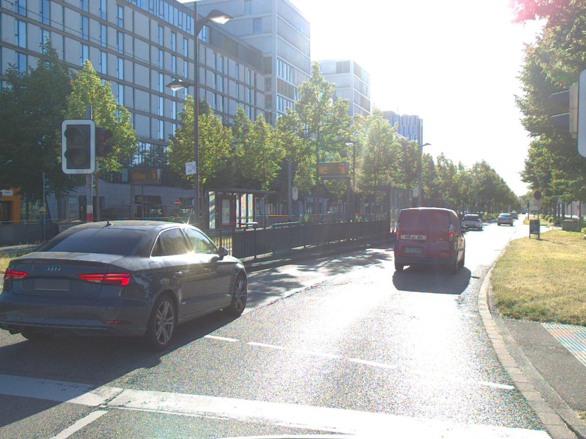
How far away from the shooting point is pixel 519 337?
7799mm

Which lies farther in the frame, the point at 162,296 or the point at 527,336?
the point at 527,336

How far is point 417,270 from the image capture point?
17.2m

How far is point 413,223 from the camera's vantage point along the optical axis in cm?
1602

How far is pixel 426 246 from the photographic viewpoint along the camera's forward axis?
52.1 ft

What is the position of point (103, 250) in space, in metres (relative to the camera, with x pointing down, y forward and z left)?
(0.30, 6.08, 1.94)

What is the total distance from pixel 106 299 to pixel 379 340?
3438 mm

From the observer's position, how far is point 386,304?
10529mm

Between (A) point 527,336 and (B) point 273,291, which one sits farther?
(B) point 273,291

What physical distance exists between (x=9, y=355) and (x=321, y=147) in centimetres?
1960

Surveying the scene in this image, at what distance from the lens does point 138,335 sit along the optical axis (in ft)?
20.1

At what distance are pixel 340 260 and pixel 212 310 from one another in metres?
11.9

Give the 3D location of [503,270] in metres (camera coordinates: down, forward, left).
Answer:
(1.24, 14.95, -5.34)

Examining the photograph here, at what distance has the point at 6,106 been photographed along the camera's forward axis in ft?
133

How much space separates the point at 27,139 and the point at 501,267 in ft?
112

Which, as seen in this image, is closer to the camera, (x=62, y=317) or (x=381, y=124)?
(x=62, y=317)

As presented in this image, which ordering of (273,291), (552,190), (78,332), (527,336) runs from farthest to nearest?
(552,190) → (273,291) → (527,336) → (78,332)

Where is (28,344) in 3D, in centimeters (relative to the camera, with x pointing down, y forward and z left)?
(112, 558, 248)

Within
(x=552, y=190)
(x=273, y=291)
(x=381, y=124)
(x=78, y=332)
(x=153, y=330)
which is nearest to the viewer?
(x=78, y=332)

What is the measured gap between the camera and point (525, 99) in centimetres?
2889

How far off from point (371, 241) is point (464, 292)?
1781 cm

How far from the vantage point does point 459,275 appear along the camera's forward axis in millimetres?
16020

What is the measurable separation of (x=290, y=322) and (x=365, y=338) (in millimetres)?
1531
